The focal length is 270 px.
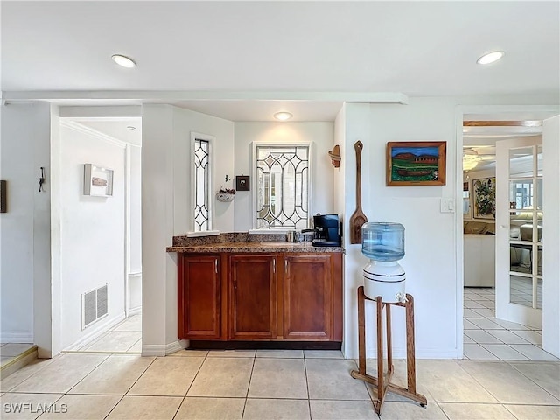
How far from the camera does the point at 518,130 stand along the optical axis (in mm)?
2865

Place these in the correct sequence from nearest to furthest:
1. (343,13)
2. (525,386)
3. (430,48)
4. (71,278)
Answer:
(343,13) → (430,48) → (525,386) → (71,278)

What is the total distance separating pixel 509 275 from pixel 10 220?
5.19 metres

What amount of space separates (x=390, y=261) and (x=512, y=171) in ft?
7.86

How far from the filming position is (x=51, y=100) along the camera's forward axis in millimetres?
2316

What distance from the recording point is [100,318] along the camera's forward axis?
9.72ft

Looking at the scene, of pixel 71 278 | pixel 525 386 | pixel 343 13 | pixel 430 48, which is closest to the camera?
pixel 343 13

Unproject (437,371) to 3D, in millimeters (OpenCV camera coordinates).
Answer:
(1278, 1314, 2172)

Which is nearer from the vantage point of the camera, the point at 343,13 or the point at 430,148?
the point at 343,13

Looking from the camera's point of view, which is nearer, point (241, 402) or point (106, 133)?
point (241, 402)

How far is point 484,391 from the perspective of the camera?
1919 millimetres

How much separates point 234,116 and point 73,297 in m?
2.40

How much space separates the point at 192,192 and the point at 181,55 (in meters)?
1.23

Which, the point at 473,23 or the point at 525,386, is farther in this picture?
the point at 525,386

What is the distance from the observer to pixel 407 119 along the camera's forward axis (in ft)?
7.81

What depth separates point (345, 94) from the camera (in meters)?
2.31

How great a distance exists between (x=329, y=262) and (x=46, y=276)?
2513mm

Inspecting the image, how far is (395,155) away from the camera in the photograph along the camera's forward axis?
92.3 inches

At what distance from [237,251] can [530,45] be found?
2.49 metres

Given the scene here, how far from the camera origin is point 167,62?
1.83 m

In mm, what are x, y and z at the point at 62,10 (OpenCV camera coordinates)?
(-1110, -1020, 1362)

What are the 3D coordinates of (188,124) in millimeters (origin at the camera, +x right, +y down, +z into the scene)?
(-884, -825, 2580)

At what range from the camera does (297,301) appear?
8.02 feet
